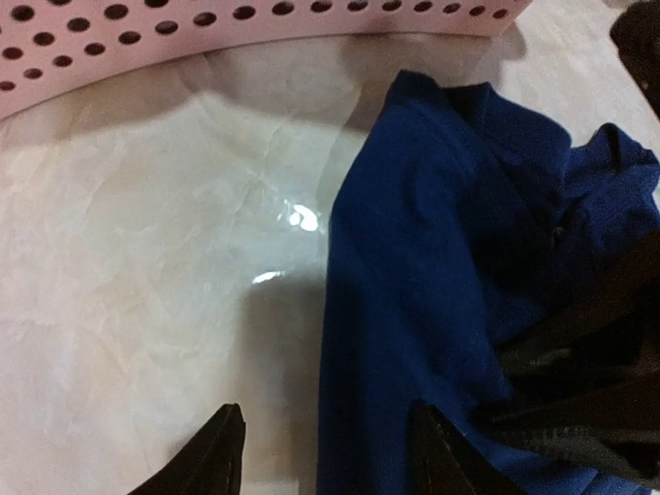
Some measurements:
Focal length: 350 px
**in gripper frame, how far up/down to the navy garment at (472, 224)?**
up by 4.1cm

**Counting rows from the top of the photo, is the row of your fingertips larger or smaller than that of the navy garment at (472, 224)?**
larger

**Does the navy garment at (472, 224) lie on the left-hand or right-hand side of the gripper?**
right

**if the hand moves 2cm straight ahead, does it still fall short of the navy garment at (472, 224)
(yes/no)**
yes

